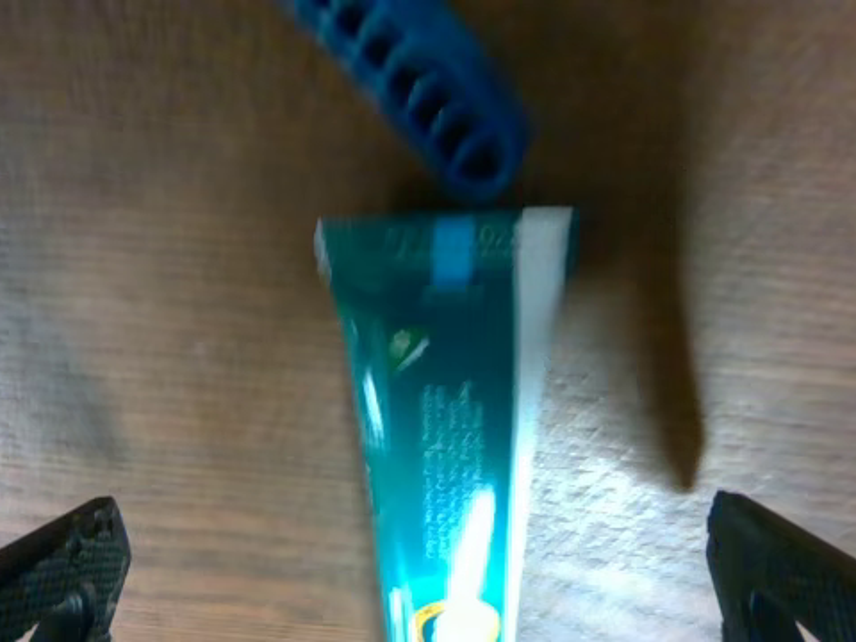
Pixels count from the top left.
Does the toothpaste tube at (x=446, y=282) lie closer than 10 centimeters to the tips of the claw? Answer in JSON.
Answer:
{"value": true}
